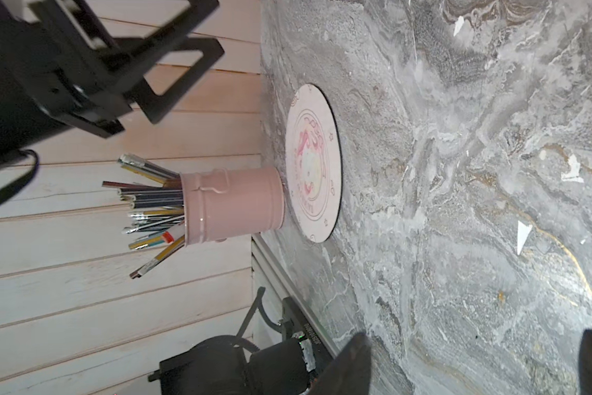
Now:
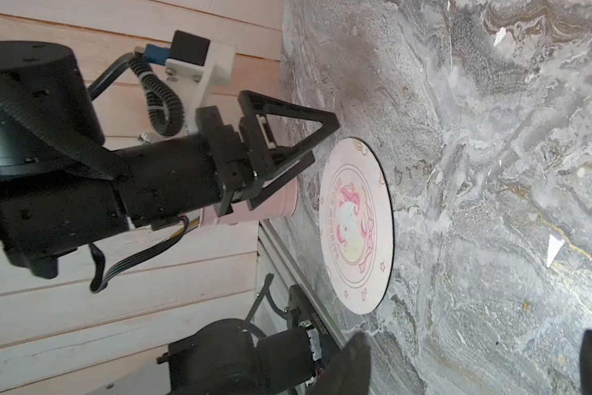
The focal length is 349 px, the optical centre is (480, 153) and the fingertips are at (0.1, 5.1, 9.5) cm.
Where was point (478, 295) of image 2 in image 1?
[456, 290]
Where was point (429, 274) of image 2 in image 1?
[410, 273]
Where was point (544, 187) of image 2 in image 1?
[509, 173]
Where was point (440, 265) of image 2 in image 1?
[419, 263]
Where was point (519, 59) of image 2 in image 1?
[478, 46]
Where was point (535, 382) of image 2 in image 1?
[514, 373]
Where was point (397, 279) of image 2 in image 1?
[381, 281]
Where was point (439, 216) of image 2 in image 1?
[415, 213]
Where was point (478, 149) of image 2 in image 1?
[447, 142]
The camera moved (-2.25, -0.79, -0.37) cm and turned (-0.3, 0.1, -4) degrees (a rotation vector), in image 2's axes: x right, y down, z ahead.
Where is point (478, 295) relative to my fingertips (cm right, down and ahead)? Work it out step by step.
Match in image 1: (456, 290)
Lens distortion: small
With the camera's turn undone = (456, 290) rotated by (0.3, -0.1, 4) degrees = (446, 286)
Disparity in x = 446 - 478 = -32 px
Pixels from centre = 446 - 480 = -34 px
Depth = (focal length · move right - pixels from centre · move ahead) / disparity = (349 · (-2.25) - (-34) · (-0.37)) / (-32) = (-785.25 - 12.58) / (-32) = -797.83 / (-32) = 24.9 cm
Right of the camera ≈ -0.1 cm
Down from the camera ≈ 9.5 cm
From the fingertips = (right, down, depth) - fingertips = (-0.1, 9.5, 24.9) - (0.1, 5.1, 9.5) = (-0.2, 4.4, 15.4) cm
Between the fingers? no
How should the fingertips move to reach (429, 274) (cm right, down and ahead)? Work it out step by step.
Match in image 1: (410, 273)
Lens distortion: small
With the camera's turn undone = (410, 273) rotated by (0.3, -0.1, 4) degrees = (401, 266)
Disparity in x = 401 - 429 = -28 px
Pixels from centre = 401 - 480 = -79 px
Depth = (focal length · move right - pixels from centre · move ahead) / disparity = (349 · (-2.25) - (-79) · (-0.37)) / (-28) = (-785.25 - 29.23) / (-28) = -814.48 / (-28) = 29.1 cm
Right of the camera ≈ -4.2 cm
Down from the camera ≈ 9.4 cm
From the fingertips = (right, down, depth) - fingertips = (-4.2, 9.4, 29.1) - (0.1, 5.1, 9.5) = (-4.3, 4.3, 19.6) cm
Between the fingers? no
